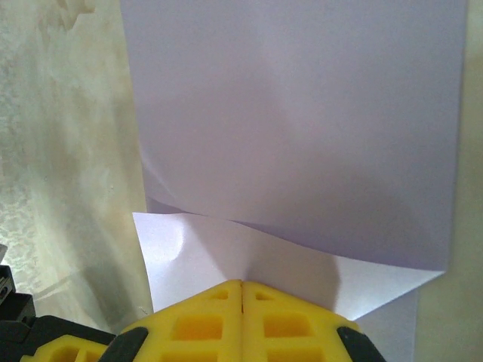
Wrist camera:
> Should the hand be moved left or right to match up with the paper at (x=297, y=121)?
right
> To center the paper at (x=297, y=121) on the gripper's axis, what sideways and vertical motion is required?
1.3 cm right; 5.4 cm up
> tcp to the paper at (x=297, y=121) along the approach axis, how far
0.5 cm
